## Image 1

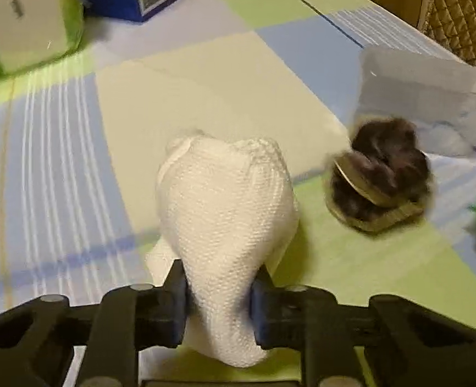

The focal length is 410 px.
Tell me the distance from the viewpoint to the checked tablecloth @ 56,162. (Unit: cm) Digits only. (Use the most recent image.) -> 24.9
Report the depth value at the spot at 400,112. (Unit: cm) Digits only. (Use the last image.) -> 22.8
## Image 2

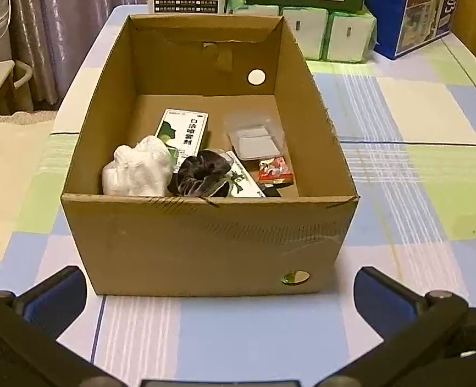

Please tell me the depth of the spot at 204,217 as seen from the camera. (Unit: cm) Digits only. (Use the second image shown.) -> 28.8
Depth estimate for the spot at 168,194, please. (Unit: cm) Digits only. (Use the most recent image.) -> 41.0
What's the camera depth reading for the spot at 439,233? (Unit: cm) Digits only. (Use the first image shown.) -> 20.5
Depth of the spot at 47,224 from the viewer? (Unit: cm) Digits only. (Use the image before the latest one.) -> 21.7
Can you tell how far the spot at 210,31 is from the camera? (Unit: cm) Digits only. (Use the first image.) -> 35.4
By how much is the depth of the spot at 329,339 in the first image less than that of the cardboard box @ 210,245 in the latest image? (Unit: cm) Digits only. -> 23.1
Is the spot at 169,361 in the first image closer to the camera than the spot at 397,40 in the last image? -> yes
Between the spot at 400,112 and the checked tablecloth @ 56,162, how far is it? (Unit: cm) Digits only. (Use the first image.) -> 21.8
